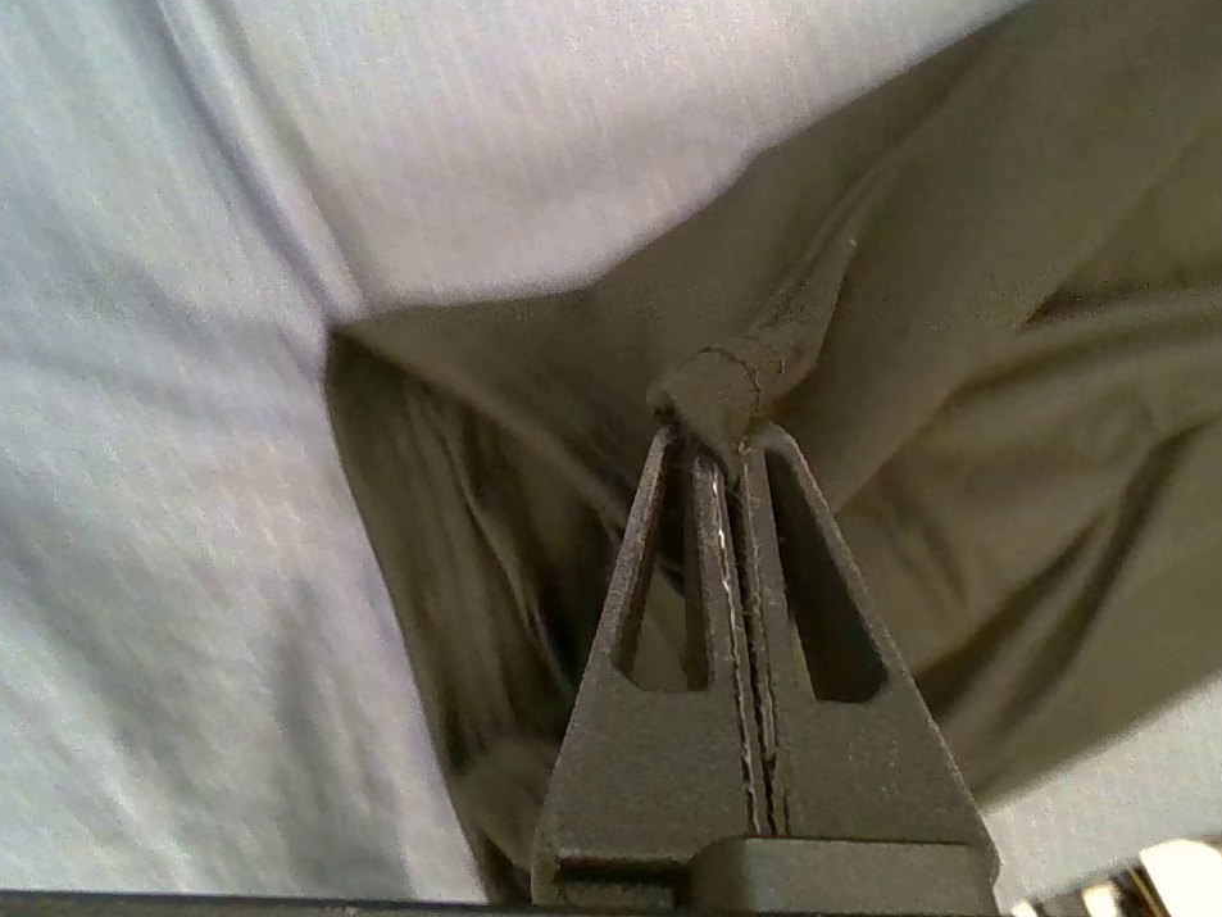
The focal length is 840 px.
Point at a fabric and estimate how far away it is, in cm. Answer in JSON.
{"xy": [1104, 370], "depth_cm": 21.9}
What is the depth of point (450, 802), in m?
0.207
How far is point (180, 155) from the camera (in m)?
0.199
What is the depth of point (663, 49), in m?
0.232
